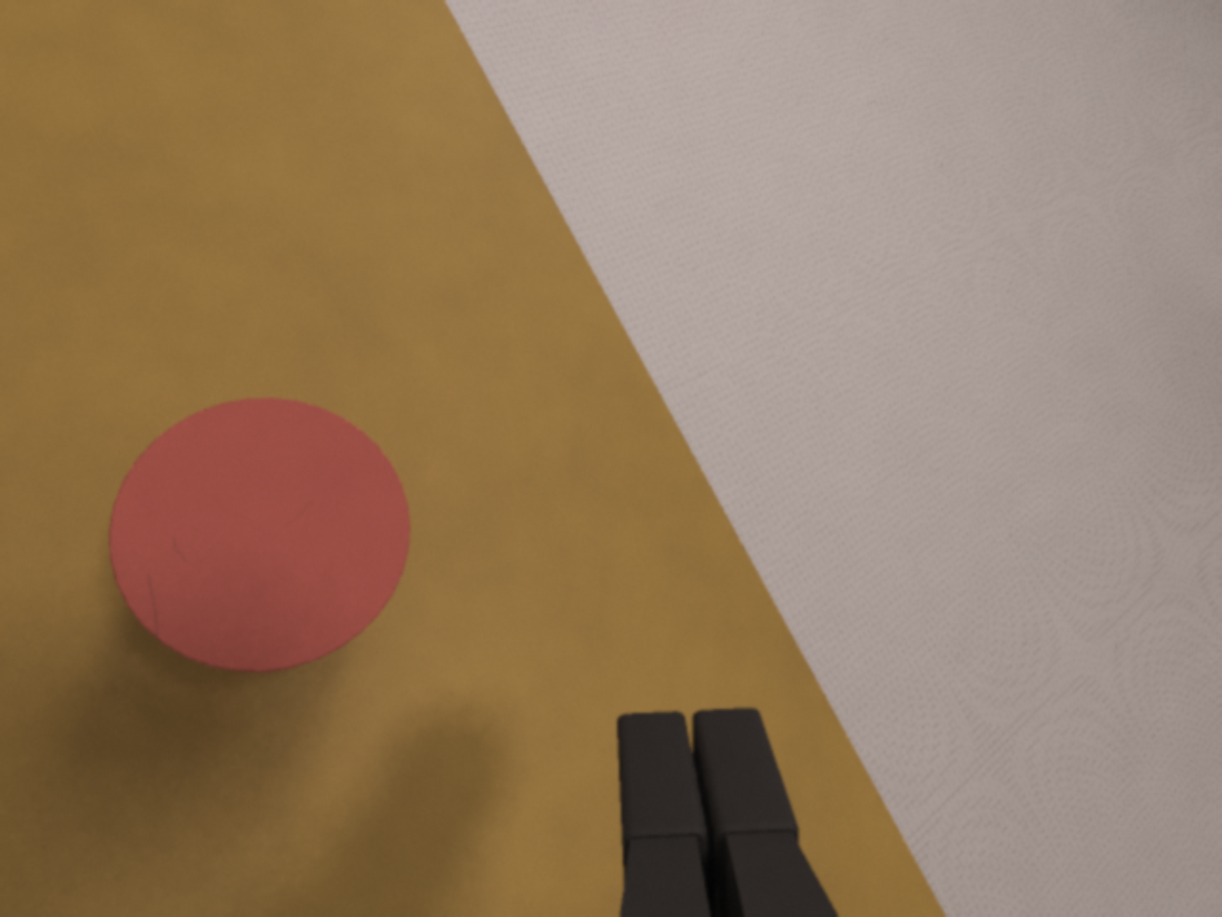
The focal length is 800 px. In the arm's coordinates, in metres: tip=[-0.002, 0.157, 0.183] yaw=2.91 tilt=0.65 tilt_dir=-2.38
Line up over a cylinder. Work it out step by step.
Cylinder: at (258, 535)
Going straight down, the gripper lands at: (481, 721)
Offset right in the image ≈ -0.058 m
Offset up in the image ≈ 0.042 m
Image right, in the arm's axes = (cos(yaw), sin(yaw)) = (cos(2.91), sin(2.91)) = (-0.973, 0.230)
Image up, in the arm's axes = (-sin(yaw), cos(yaw)) = (-0.230, -0.973)
Move = offset right · image right + offset up · image up = -0.058 · (-0.973, 0.230) + 0.042 · (-0.230, -0.973) = (0.047, -0.054) m
Goal = tip + move = (-0.002, 0.157) + (0.047, -0.054) = (0.045, 0.103) m
Length of the move = √(0.047² + (-0.054)²) = 0.072 m
Lined up to begin with (within 0.02 m)? 0.072 ≥ 0.02, so no
